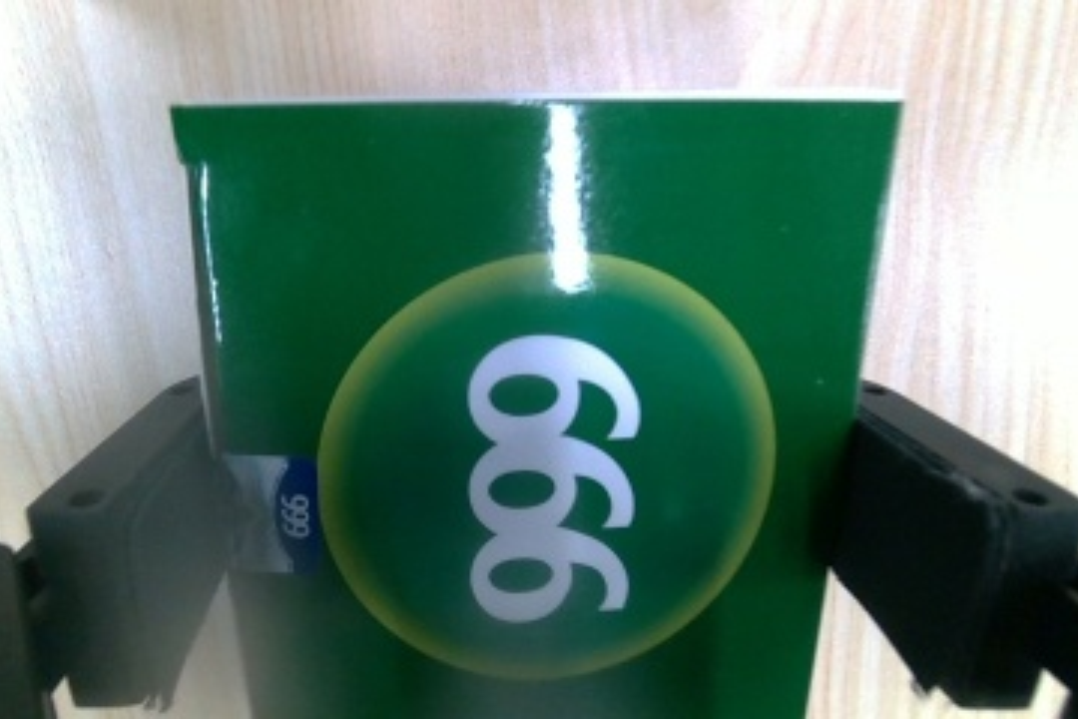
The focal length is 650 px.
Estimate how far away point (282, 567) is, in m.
0.081
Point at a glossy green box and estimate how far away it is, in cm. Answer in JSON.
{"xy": [534, 292], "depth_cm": 7.2}
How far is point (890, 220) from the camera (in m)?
0.145
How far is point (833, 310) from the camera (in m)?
0.074
